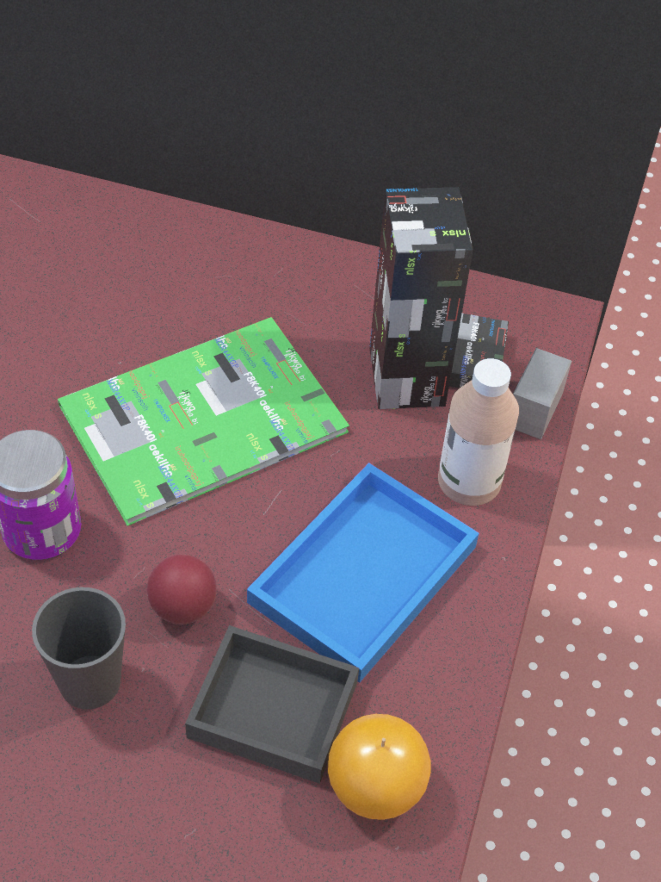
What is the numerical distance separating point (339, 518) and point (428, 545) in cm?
8.1

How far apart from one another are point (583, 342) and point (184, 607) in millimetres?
497

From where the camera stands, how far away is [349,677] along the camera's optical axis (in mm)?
1071

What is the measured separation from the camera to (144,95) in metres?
1.567

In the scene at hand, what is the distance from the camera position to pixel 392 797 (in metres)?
0.982

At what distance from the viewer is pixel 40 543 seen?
1.129m

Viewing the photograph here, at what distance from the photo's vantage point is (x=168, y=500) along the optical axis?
1.185m

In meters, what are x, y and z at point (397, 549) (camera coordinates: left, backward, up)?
(-0.057, -1.173, -0.093)

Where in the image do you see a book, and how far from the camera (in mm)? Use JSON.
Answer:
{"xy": [200, 419], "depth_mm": 1241}

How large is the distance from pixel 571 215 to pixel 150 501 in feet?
2.032

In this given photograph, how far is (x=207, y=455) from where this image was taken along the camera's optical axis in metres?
1.217

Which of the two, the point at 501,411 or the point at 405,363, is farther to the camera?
the point at 405,363

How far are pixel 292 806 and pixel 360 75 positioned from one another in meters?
0.793

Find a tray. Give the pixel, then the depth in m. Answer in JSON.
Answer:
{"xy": [272, 704], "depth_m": 1.079}

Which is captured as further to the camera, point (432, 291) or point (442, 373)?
point (442, 373)

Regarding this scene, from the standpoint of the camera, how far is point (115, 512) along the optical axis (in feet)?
3.895

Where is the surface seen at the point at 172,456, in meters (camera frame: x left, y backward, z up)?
(0.141, -1.214, -0.014)

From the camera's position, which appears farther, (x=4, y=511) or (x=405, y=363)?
(x=405, y=363)

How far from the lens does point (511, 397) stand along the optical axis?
113.1cm
